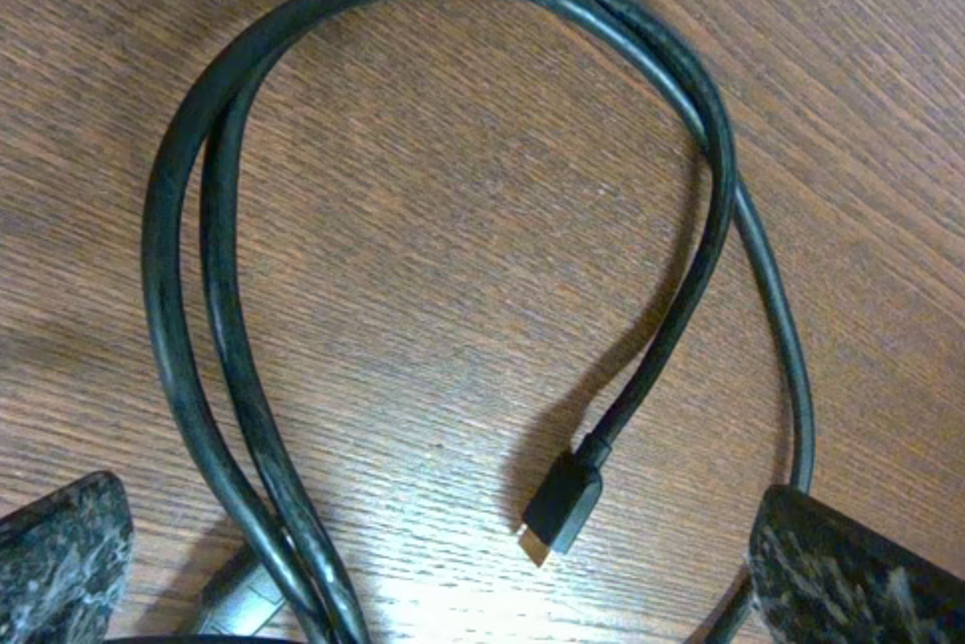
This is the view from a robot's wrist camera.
Quick check: the black plug located at 565,497 wider than 3 centimetres? nope
Please estimate the real-world length of the black plug located at 565,497, taking its longest visible dimension. about 3.7 centimetres
Report the depth value at the black plug located at 565,497. about 16.5 centimetres
